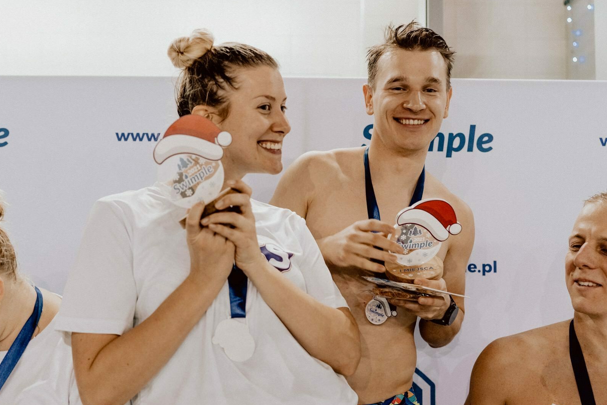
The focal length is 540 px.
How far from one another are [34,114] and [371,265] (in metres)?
1.71

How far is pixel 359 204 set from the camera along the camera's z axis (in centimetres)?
221

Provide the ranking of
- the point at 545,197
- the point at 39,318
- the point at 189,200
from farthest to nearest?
the point at 545,197
the point at 39,318
the point at 189,200

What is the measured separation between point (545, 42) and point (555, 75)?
287mm

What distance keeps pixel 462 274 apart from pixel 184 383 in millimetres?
1324

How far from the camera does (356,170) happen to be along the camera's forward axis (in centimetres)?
230

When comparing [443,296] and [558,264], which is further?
[558,264]

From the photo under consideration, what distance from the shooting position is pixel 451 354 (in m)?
2.50

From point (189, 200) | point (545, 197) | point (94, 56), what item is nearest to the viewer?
point (189, 200)

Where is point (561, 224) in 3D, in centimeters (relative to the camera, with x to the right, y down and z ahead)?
(122, 11, 259)

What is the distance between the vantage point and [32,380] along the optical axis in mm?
1671

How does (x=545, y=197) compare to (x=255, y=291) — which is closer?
(x=255, y=291)

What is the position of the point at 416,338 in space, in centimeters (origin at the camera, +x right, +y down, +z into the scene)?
(52, 63, 251)

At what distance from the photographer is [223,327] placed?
1.36 meters

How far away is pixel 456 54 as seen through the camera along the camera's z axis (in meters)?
4.42

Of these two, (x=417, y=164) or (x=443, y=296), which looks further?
(x=417, y=164)

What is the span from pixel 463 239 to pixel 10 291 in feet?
5.58

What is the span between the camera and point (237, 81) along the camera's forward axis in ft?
5.19

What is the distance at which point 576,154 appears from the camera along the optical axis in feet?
8.59

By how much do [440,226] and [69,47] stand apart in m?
3.72

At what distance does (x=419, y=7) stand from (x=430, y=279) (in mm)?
3022

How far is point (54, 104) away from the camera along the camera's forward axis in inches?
97.9

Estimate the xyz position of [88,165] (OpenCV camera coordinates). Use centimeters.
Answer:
(-98, -17, 248)
